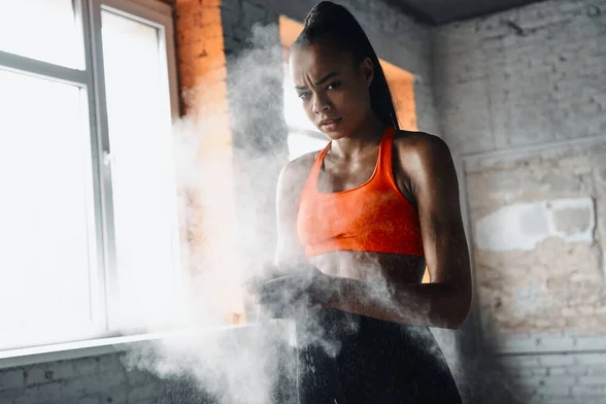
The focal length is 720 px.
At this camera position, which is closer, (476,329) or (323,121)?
(323,121)

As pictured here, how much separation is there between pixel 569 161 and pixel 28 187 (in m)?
4.48

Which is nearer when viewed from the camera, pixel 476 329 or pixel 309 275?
pixel 309 275

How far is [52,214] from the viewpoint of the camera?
10.8 feet

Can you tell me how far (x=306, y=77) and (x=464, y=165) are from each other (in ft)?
16.7

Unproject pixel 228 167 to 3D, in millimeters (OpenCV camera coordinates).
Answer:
(-407, -188, 3919)

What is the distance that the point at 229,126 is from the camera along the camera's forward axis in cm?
393

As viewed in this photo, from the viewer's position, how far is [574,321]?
595 cm

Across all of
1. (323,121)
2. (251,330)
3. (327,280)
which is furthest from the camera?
(251,330)

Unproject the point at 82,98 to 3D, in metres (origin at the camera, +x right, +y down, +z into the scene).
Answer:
(-1.08, -0.51, 3.53)

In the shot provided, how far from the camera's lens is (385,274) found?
1498 mm

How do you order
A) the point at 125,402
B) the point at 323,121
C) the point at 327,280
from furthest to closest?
the point at 125,402 → the point at 323,121 → the point at 327,280

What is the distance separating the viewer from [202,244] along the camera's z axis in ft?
13.0

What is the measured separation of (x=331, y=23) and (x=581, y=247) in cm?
489

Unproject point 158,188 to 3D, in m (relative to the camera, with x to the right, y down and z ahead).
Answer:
(-0.78, -0.08, 3.89)

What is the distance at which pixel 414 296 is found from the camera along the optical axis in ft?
4.54

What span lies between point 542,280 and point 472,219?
80 cm

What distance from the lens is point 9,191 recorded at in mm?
3114

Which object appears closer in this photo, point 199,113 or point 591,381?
point 199,113

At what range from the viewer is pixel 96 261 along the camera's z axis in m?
3.44

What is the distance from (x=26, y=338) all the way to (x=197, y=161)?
1.40m

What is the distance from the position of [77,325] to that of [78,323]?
0.05 feet

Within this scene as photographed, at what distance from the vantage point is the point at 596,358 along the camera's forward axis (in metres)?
5.85
